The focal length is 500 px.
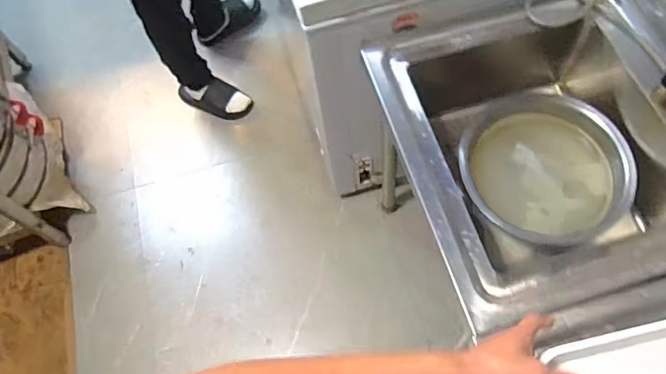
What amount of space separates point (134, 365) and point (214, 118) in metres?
0.95

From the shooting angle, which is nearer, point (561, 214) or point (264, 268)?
point (561, 214)

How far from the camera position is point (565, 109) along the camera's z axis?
1.04 metres

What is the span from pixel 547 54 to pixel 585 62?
0.13 meters

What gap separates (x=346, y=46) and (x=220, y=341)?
988 millimetres

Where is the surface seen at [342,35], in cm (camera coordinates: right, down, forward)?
(2.9, -41.9, 140.0)

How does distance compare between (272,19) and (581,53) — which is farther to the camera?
(272,19)

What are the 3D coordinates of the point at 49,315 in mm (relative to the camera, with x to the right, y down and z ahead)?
(-910, 417, 1690)

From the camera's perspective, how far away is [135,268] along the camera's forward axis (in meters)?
1.75

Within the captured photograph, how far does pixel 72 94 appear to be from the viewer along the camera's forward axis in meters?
2.31

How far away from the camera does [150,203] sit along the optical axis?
6.142ft

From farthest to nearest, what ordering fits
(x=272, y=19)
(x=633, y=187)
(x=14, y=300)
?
1. (x=272, y=19)
2. (x=14, y=300)
3. (x=633, y=187)

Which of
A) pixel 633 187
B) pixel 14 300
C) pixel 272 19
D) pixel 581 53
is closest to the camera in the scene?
pixel 633 187

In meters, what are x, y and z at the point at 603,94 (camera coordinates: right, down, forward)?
(0.599, -0.204, 1.075)

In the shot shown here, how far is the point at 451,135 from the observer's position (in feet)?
3.71

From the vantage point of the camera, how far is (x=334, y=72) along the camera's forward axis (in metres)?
1.43

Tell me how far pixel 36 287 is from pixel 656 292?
1.78m

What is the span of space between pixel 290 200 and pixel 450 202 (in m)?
1.03

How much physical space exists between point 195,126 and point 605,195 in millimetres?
1543

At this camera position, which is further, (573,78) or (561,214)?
(573,78)

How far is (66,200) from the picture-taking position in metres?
1.86

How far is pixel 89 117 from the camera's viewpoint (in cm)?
214.0

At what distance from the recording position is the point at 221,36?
2.21 meters
